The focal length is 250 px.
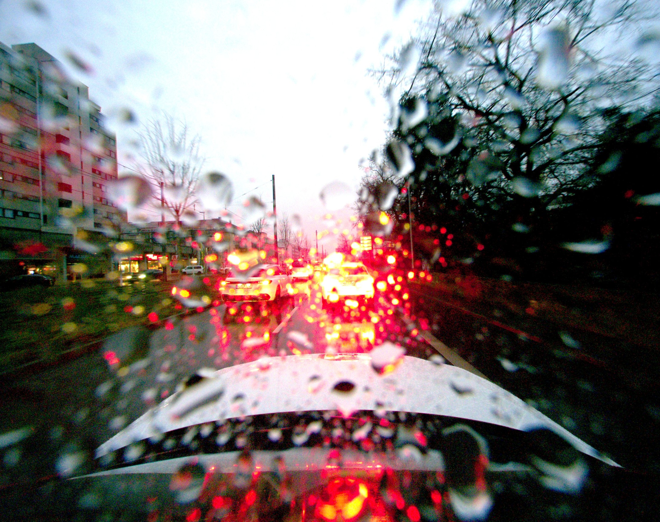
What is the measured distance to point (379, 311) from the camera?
25.4 ft

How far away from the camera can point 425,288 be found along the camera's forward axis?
41.8 feet

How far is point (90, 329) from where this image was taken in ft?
17.7

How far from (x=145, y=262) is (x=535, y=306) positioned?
6031 cm

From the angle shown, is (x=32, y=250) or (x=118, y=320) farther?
(x=32, y=250)

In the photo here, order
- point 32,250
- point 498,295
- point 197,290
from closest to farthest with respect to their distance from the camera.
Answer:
point 498,295, point 197,290, point 32,250

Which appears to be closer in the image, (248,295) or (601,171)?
(601,171)

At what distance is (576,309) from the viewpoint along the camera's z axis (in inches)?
188

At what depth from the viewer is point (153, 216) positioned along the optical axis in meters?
9.09

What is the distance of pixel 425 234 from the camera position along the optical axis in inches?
524

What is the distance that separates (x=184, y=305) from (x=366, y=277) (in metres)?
6.23

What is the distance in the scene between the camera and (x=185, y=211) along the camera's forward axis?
9515 millimetres

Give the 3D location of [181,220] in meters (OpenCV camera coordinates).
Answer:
(-5.91, -1.49, 9.54)

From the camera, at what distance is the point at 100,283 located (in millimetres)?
34060

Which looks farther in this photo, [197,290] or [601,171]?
[197,290]

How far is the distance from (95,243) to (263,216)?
35866mm

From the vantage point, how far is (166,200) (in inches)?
362

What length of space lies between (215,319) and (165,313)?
1.29 m

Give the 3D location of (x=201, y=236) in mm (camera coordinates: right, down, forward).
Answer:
(-19388, -3304, 36043)

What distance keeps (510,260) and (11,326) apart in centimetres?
1379

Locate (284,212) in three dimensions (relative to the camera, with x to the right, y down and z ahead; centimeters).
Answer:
(-602, -550, 2933)

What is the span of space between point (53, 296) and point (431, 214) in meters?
21.0

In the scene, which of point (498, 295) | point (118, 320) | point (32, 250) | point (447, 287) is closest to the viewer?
point (118, 320)
